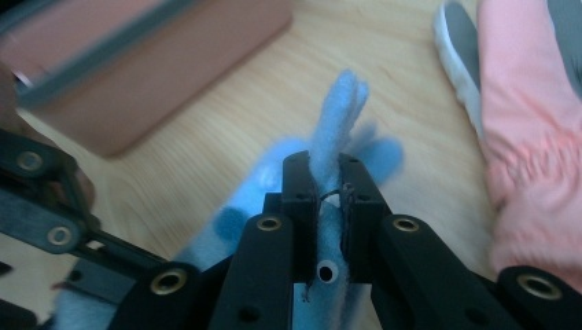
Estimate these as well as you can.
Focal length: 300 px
Prompt: What's the distance from my viewpoint to the point at column 320, row 310? No need to be exact.
Response: 3 in.

Prompt: Along the viewing direction, how far away is the point at column 430, row 182? No need to be exact.
Response: 7 in.

Prompt: If I drew a straight line from the point at column 137, row 220 to the point at column 48, row 167, how long would it be? No need to be exact.
Response: 6 in.

